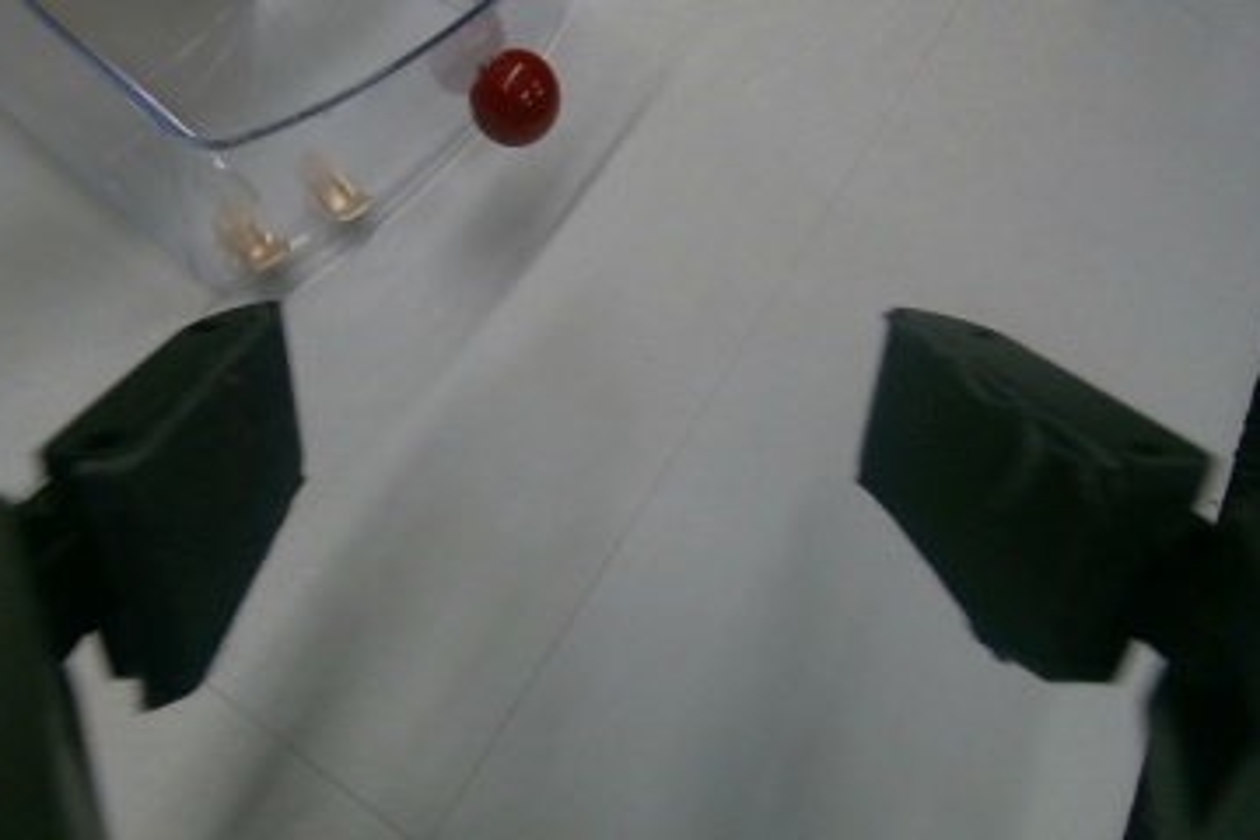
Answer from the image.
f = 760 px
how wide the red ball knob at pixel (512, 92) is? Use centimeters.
About 1.6 centimeters, judging by the image.
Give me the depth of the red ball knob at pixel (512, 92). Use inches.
I'd estimate 5.5 inches.
